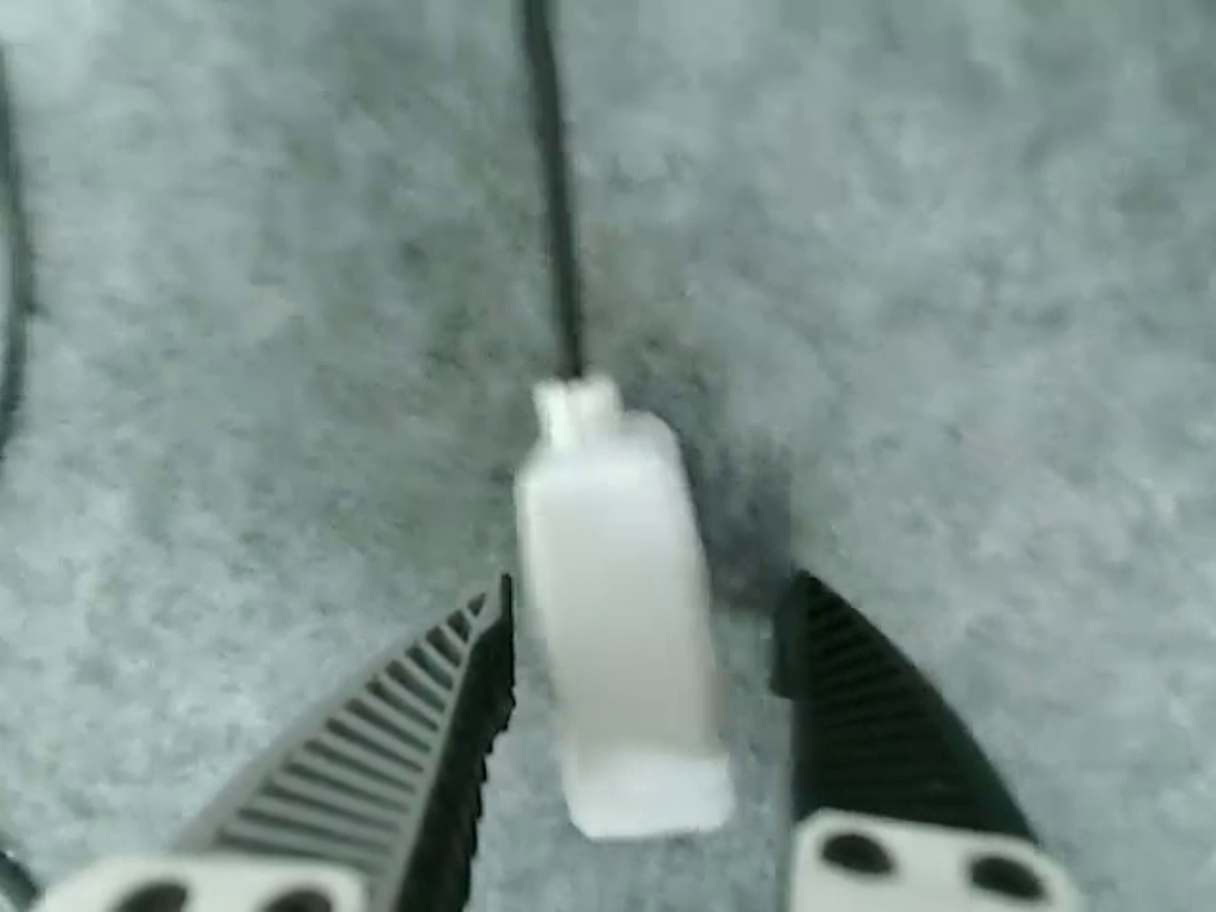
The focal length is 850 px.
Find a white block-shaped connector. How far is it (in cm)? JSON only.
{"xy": [610, 542], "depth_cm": 12.0}
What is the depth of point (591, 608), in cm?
12.3
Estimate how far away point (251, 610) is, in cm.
15.2
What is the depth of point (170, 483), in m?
0.15
